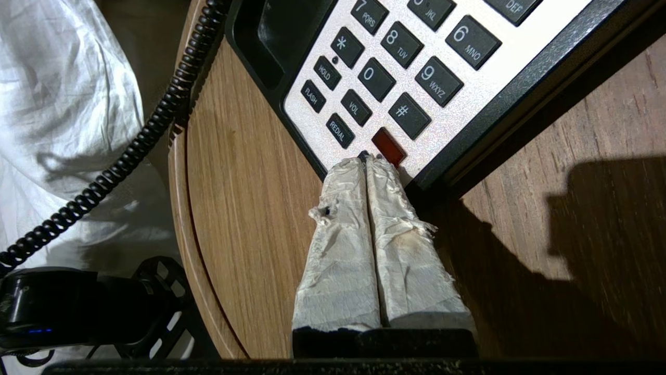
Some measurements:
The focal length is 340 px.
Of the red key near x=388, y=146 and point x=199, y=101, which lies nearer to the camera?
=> The red key near x=388, y=146, it seems.
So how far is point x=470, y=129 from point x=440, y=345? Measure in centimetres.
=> I get 7.2 cm.
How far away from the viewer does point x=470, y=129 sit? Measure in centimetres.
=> It's about 11.0 cm away.
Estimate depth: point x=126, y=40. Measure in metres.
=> Somewhere near 0.387 m.
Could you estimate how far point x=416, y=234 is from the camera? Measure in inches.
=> It's roughly 3.5 in from the lens.
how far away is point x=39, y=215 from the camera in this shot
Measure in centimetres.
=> That's 52.5 cm.
